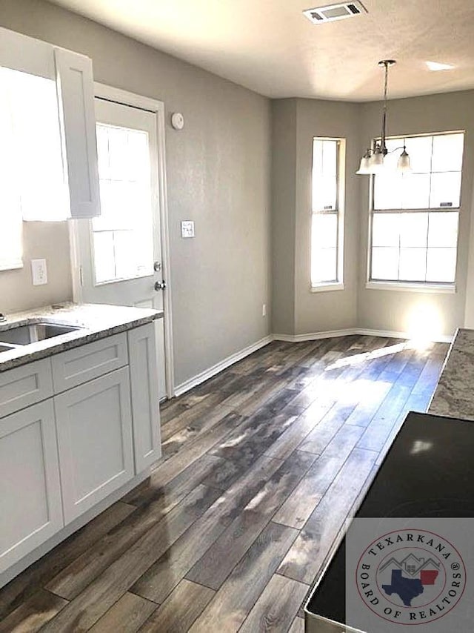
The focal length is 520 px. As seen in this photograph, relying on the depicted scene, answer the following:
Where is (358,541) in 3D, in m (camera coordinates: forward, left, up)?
(0.77, -0.18, -0.33)

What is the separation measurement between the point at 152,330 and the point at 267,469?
1.04 m

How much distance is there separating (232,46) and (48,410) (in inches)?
108

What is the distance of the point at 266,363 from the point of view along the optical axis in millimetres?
5000

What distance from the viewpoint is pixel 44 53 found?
7.75ft

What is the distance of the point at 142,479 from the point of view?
9.36 feet

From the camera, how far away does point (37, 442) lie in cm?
206

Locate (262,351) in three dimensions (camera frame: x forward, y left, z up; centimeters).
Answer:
(543, -27, -37)

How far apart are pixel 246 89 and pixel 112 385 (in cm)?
352

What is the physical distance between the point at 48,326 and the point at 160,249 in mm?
1385

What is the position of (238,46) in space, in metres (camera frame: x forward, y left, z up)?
(3.56, -0.01, 1.84)

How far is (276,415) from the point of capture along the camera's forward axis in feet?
12.3

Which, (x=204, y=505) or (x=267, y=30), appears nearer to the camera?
(x=204, y=505)

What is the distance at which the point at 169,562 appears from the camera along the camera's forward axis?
2193mm

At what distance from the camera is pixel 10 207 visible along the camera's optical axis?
8.45ft

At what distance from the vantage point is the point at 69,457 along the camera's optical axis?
222 cm

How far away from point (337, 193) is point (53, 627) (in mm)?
4987

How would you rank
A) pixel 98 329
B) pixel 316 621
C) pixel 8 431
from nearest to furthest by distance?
1. pixel 316 621
2. pixel 8 431
3. pixel 98 329

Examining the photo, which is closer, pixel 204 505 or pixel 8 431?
pixel 8 431

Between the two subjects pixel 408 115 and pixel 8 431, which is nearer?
pixel 8 431

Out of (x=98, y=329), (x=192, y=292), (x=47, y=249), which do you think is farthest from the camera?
(x=192, y=292)

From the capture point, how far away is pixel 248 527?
2.44 meters

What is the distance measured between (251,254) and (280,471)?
276cm
